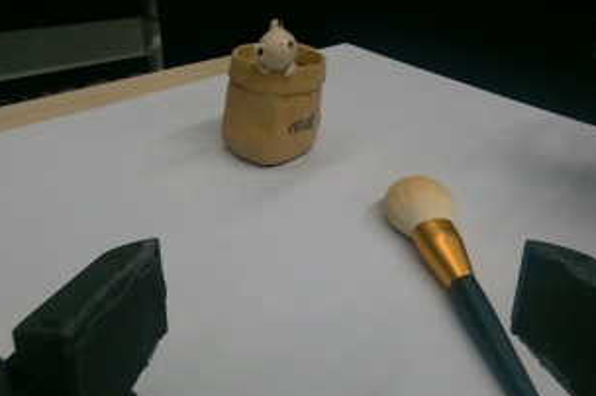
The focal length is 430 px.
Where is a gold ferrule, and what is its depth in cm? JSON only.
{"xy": [436, 238], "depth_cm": 26.4}
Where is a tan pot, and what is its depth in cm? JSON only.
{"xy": [271, 106], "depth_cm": 31.6}
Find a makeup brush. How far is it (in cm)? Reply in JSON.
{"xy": [418, 198], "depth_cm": 28.2}
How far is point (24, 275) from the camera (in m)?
0.232
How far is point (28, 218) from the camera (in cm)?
26.8
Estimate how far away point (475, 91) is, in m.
0.538
